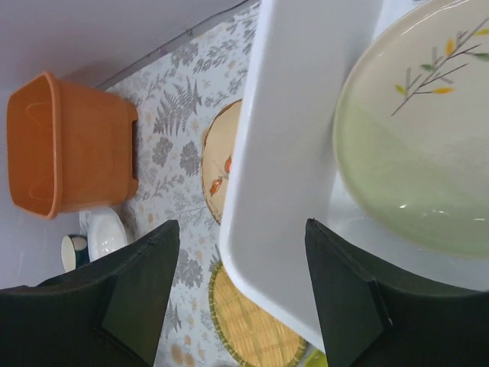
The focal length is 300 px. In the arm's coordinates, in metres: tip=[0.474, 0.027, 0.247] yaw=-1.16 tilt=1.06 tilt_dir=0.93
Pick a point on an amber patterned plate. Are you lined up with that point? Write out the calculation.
Amber patterned plate: at (219, 141)
Spot straight below the gripper: (365, 206)
Offset right in the picture ≈ -0.236 m
Offset up in the picture ≈ 0.086 m
Picture right, in the arm's axes = (cos(yaw), sin(yaw)) = (cos(-1.16), sin(-1.16)) = (0.399, -0.917)
Picture up, in the arm's axes = (-sin(yaw), cos(yaw)) = (0.917, 0.399)
Move = offset right * picture right + offset up * picture up = -0.236 * (0.399, -0.917) + 0.086 * (0.917, 0.399) = (-0.015, 0.251) m
New position = tip + move = (0.474, 0.027) + (-0.015, 0.251) = (0.459, 0.278) m
Distance to move = sqrt((-0.015)^2 + 0.251^2) = 0.251 m
Lined up (within 0.02 m)? 0.251 >= 0.02, so no
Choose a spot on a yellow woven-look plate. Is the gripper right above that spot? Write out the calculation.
Yellow woven-look plate: at (258, 342)
Spot straight below the gripper: (365, 206)
Offset right in the picture ≈ -0.170 m
Offset up in the picture ≈ -0.208 m
Picture right, in the arm's axes = (cos(yaw), sin(yaw)) = (cos(-1.16), sin(-1.16)) = (0.399, -0.917)
Picture up, in the arm's axes = (-sin(yaw), cos(yaw)) = (0.917, 0.399)
Move = offset right * picture right + offset up * picture up = -0.170 * (0.399, -0.917) + (-0.208) * (0.917, 0.399) = (-0.259, 0.073) m
New position = tip + move = (0.474, 0.027) + (-0.259, 0.073) = (0.215, 0.100) m
Distance to move = sqrt((-0.259)^2 + 0.073^2) = 0.269 m
Lined up (within 0.02 m)? 0.269 >= 0.02, so no
